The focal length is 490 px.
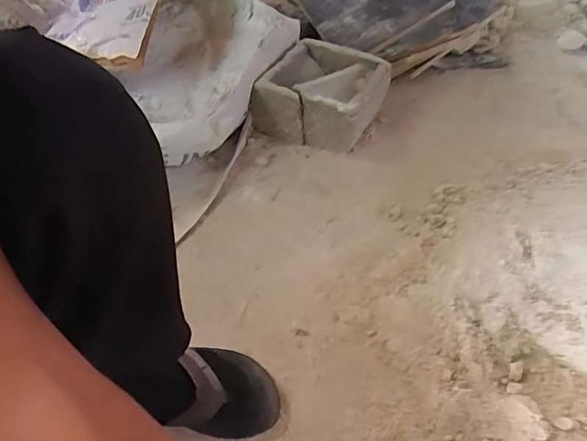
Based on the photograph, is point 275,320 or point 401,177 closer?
point 275,320

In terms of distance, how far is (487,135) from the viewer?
0.99 m

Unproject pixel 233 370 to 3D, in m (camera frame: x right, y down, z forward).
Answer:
(-0.076, 0.190, 0.610)

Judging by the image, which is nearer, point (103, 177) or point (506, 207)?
point (103, 177)

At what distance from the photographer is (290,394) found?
2.062 feet

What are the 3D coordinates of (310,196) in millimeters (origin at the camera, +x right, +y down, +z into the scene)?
(28, -39, 795)

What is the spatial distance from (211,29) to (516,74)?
645 mm

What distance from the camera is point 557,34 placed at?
1.21 metres

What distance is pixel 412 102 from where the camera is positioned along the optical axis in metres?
1.00

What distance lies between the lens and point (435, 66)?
1086mm

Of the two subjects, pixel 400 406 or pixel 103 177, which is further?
pixel 400 406

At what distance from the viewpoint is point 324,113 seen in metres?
0.83

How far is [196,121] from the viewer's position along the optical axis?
0.84 m

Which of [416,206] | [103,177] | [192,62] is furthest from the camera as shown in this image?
[192,62]

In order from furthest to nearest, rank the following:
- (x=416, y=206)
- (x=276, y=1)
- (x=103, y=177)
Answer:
(x=276, y=1), (x=416, y=206), (x=103, y=177)

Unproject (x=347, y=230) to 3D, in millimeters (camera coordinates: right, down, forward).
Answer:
(87, 16, 789)

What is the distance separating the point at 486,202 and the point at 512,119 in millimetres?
293

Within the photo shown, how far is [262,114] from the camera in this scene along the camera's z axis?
88.6 centimetres

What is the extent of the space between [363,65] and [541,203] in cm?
39.3

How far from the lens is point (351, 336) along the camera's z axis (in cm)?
67.4

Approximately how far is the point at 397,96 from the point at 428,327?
0.50 meters

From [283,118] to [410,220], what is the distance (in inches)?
11.12

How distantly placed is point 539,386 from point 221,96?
63.6 centimetres
